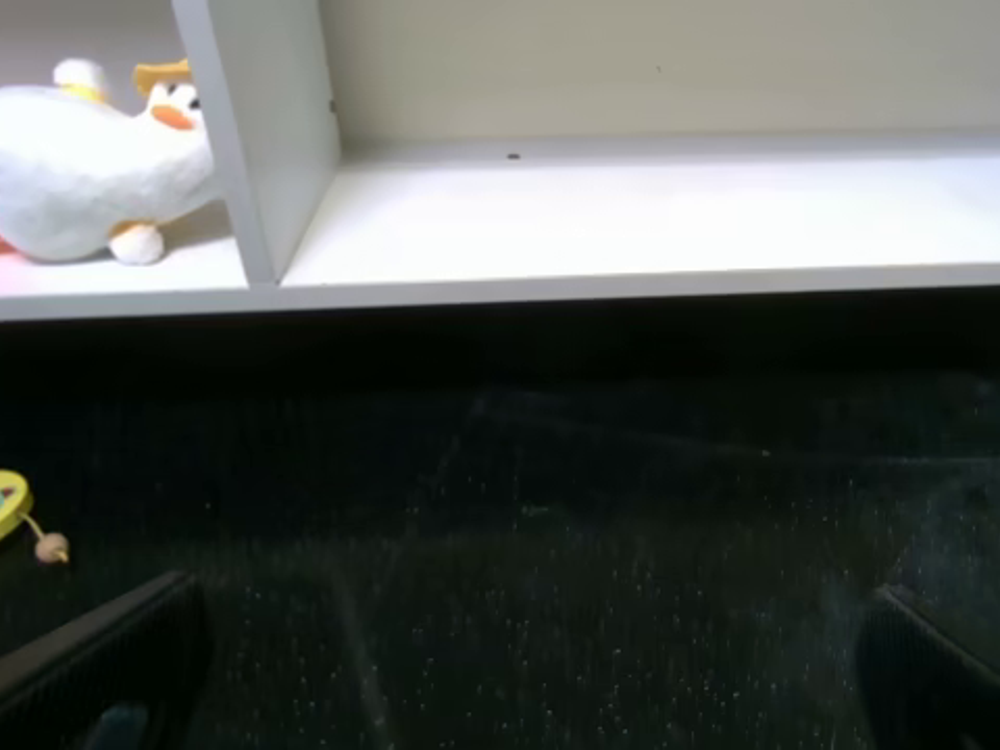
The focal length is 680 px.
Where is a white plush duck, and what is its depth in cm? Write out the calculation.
Position in the image: (82, 173)
Edge pixels: (86, 61), (86, 255)
Apparent size = 255 - 61 = 194 px
Physical size ≈ 8.6 cm
Distance = focal length × physical size / apparent size = 680 × 8.6 / 194 = 30.1 cm
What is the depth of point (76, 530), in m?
0.30
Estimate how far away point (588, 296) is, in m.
0.30
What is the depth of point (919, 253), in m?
0.32
